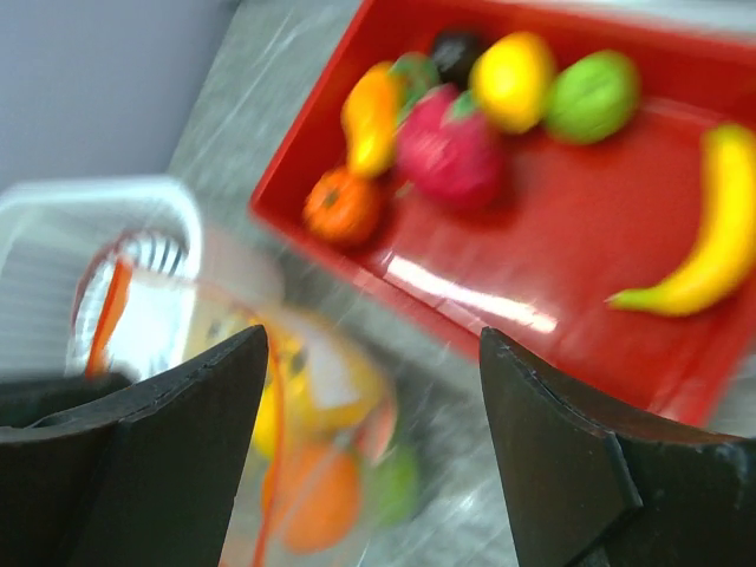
Please say distance from gripper finger tip until the red tray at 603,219. Measure in inches. Roughly is fine.
13 in
Relative to my gripper, is the small pumpkin on the left or the right?
left
Estimate the camera's range to the green lime at 392,481. Measure in inches. Roughly is fine.
15 in
How far must I translate sideways so my jaws align with the yellow lemon at 513,76? Measure in inches. Roughly is fine.
right by 4 in
How far to go forward till I'm level with the yellow lemon at 513,76? Measure in inches. Roughly is fine.
13 in
